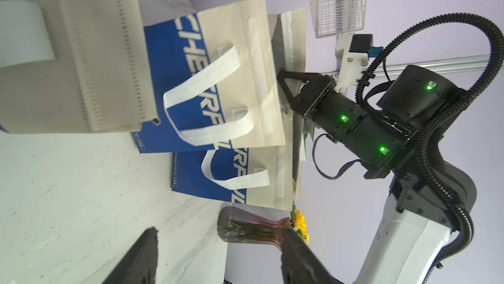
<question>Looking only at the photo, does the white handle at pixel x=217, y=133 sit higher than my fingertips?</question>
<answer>yep</answer>
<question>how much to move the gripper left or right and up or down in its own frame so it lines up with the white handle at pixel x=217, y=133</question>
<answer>left by 0.006 metres, then down by 0.060 metres</answer>
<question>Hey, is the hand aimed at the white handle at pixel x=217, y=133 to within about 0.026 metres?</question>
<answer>nope</answer>
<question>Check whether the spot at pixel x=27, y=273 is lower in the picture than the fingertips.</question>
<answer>yep</answer>
